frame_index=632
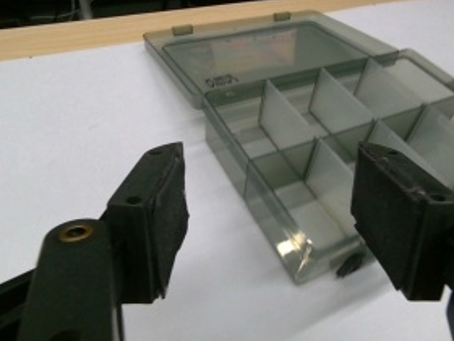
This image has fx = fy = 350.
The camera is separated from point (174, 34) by 34.4 cm.
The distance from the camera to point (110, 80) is 30.5 cm.
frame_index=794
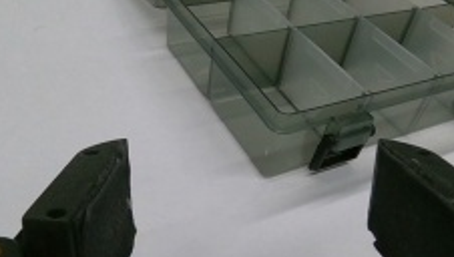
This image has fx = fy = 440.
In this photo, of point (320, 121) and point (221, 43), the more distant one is point (221, 43).
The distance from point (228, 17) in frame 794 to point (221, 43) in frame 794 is 7.8 cm.
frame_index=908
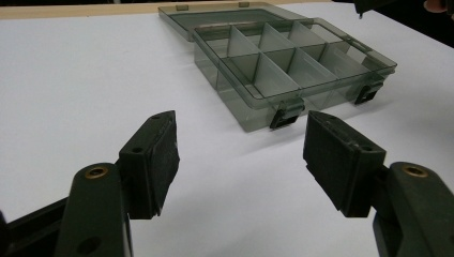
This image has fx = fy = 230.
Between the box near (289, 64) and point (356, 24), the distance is 29.6 cm.
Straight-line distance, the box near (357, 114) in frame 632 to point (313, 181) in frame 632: 6.0 cm.
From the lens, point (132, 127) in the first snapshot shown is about 26.8 cm away.
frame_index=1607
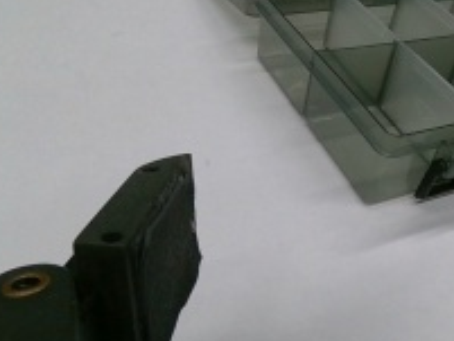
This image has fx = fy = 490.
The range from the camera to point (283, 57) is 25.7 cm.
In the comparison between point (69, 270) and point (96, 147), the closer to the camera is point (69, 270).
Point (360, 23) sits 26.3 cm from the camera.
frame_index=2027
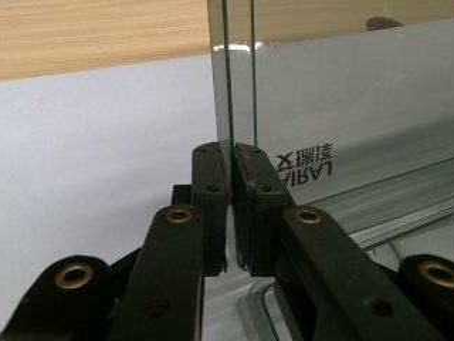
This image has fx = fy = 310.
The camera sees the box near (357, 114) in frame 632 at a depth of 24.2 cm.
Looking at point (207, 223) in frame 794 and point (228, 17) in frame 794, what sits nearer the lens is point (207, 223) in frame 794.
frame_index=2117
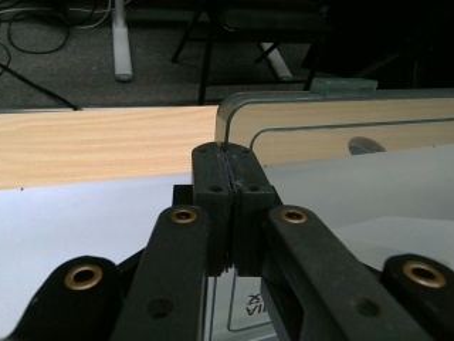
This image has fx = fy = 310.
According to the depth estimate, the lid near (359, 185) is 15.9 cm from the camera.
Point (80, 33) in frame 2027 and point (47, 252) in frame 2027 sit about 16.8 cm from each other.
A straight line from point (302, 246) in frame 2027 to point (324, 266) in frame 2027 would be 0.7 cm long.
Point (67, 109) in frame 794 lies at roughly 23.2 cm from the camera.
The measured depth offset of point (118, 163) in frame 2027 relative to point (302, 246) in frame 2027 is 9.4 cm.
